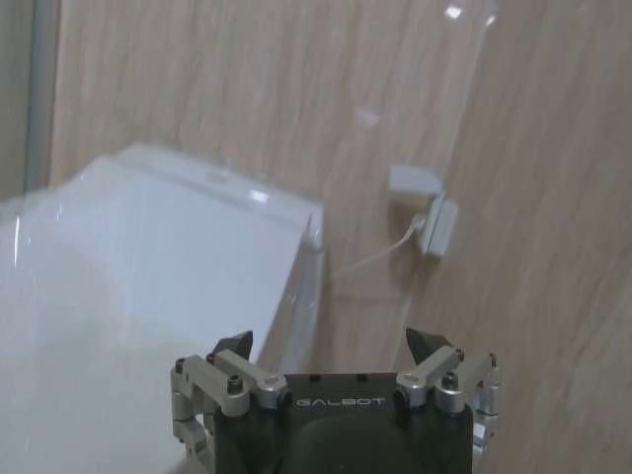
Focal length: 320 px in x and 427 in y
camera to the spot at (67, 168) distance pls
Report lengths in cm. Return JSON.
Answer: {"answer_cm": 86.5}
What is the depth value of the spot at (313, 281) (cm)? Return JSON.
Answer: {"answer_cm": 69.2}
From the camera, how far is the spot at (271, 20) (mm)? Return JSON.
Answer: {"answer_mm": 802}
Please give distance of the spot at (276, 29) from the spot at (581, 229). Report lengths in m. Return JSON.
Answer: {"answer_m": 0.715}
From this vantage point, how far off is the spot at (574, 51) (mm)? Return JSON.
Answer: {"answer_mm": 484}
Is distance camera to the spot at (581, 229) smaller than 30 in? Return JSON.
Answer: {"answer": true}
